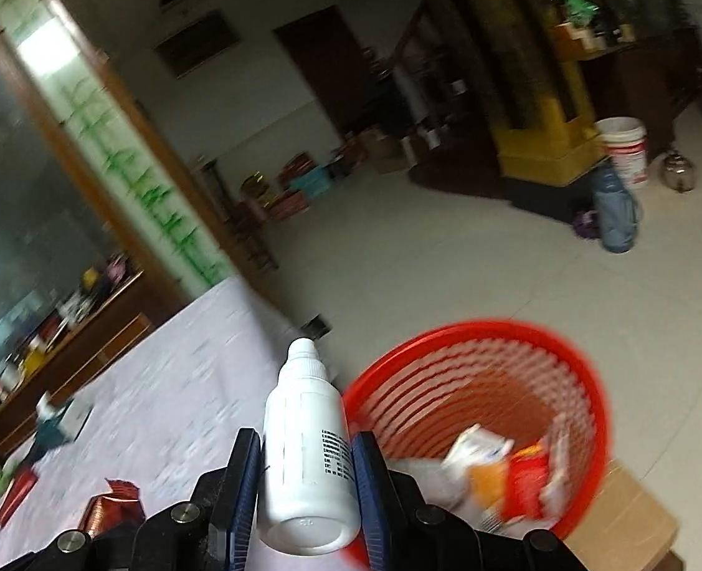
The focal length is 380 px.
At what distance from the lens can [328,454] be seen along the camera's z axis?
0.101 m

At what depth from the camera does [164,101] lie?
384.9 cm

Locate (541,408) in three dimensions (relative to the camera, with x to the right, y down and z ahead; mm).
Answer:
(163, 95, 280)

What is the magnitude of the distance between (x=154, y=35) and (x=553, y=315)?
16.199 feet

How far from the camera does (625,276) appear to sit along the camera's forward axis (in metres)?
1.273

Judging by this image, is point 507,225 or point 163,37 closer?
point 507,225

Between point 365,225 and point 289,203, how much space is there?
1.596 meters

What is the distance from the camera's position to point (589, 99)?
1542mm

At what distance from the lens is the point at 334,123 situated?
4599 mm

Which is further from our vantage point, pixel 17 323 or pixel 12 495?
pixel 17 323

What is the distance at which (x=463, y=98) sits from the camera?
2840mm

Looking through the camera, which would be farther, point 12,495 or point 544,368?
point 12,495

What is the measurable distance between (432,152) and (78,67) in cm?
266.9

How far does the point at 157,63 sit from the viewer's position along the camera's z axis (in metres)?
3.656

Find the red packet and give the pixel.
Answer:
[110, 509]

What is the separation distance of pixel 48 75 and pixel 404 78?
2540 millimetres

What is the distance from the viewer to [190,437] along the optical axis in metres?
0.411

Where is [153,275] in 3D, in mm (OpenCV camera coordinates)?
(-653, -48, 1159)

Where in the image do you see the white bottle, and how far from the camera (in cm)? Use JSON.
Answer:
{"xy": [306, 459], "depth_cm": 9.8}
